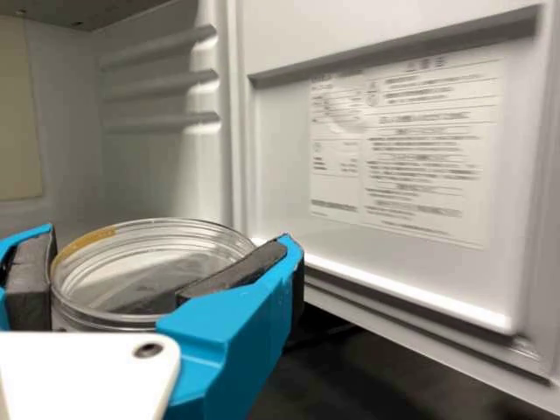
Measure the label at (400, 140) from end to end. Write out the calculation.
Physical size ≈ 11.5 cm
Edges: (392, 231), (408, 60)
Apparent size = √((408 − 392)² + (231 − 60)²) = 172 px
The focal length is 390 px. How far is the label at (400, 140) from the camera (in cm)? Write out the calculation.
Distance from the camera = focal length × physical size / apparent size = 390 × 11.5 / 172 = 26.1 cm
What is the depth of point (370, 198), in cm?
29.3
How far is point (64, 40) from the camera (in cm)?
54.2
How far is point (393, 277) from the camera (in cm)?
28.7
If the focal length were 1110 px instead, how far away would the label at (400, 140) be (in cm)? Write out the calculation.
Distance from the camera = focal length × physical size / apparent size = 1110 × 11.5 / 172 = 74.2 cm
